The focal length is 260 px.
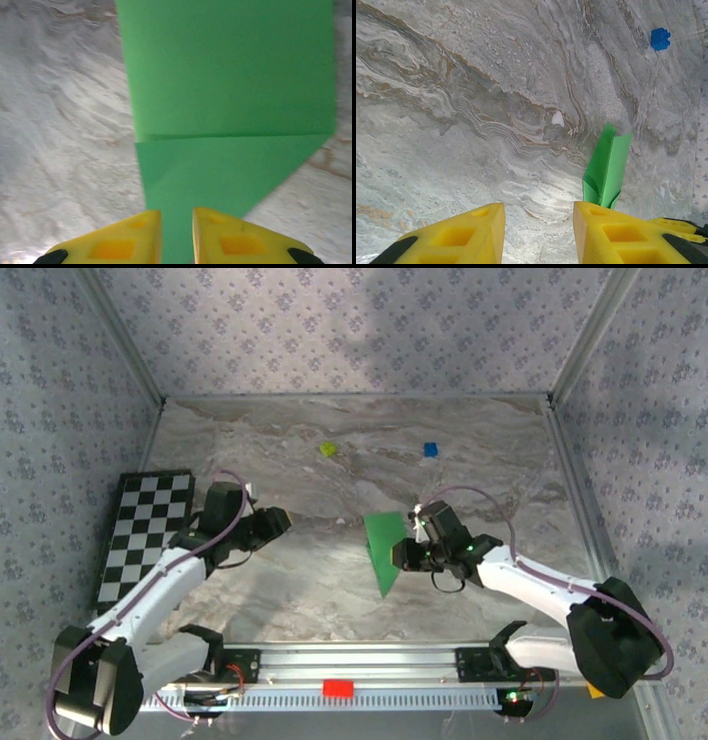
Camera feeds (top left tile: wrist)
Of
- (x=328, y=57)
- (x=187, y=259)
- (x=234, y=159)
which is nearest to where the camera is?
(x=328, y=57)

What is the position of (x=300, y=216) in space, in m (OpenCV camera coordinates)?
(0.059, 0.040, 0.126)

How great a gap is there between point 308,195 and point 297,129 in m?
0.031

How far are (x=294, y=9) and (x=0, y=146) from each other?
28.7 centimetres

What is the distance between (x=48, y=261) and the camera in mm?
61

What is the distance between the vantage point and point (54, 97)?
8.58 inches

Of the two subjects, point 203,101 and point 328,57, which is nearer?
point 328,57

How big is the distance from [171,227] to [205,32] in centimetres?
11.4

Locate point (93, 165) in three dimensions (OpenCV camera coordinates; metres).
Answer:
(-0.062, 0.025, 0.198)

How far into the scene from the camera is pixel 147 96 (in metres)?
0.159

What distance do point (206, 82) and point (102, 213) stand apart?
4.91 inches

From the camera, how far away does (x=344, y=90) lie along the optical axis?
0.372 feet

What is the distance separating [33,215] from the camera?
24.3 cm

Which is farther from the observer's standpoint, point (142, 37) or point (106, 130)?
point (106, 130)

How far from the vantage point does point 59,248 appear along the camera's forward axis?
6.7cm

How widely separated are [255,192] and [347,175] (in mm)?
41

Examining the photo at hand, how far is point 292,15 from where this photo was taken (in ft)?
0.388

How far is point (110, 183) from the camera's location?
0.190 meters

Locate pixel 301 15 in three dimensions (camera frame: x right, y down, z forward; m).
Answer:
(0.057, -0.053, 0.117)

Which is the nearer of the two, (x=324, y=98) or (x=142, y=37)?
(x=324, y=98)

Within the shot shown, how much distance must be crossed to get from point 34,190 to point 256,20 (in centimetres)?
23.1

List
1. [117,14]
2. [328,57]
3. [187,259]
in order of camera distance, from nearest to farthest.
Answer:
[328,57] → [187,259] → [117,14]

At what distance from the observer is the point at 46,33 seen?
22.0cm
